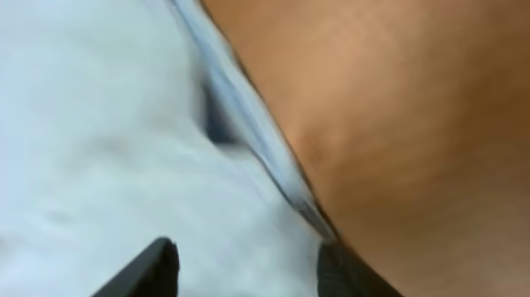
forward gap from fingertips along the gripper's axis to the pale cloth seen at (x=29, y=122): 132 millimeters
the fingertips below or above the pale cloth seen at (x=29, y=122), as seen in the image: Below
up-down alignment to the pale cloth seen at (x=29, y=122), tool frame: 24 millimeters down
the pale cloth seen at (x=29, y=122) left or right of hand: Left
